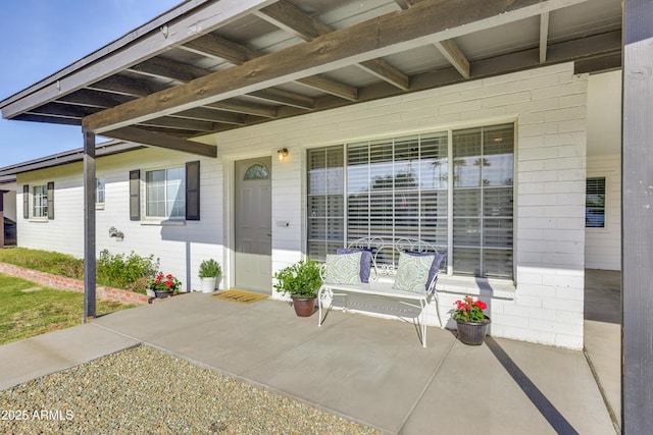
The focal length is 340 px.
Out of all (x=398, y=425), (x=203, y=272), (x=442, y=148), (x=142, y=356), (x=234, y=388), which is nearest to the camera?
(x=398, y=425)

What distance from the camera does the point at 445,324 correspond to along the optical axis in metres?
3.62

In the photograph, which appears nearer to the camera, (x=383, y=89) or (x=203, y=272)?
(x=383, y=89)

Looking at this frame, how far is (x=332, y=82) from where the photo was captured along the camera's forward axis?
3.62 metres

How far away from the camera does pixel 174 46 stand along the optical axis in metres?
2.48

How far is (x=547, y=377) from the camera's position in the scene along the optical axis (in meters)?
2.56

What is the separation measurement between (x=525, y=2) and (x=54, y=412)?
3762mm

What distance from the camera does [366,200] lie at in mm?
4297

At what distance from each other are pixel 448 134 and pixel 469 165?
1.34 feet

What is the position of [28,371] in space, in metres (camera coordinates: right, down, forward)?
(-2.47, 1.28, 2.79)

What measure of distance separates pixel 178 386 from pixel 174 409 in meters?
0.30

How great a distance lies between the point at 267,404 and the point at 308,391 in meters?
0.29

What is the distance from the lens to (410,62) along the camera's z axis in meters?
3.30

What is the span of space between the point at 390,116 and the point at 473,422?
3.07m

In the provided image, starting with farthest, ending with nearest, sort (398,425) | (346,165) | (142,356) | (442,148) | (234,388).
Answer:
(346,165)
(442,148)
(142,356)
(234,388)
(398,425)

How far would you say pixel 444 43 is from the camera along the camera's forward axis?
2.67 m

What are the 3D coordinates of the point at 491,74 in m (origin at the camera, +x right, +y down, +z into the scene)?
(1.61, -1.40, 3.30)

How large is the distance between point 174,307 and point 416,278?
3.26 m

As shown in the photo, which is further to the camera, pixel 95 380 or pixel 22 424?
pixel 95 380

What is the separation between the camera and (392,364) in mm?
2807

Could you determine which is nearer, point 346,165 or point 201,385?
point 201,385

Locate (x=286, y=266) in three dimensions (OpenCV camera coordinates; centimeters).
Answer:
(-57, 70, 479)

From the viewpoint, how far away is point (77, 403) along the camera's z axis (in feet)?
7.77
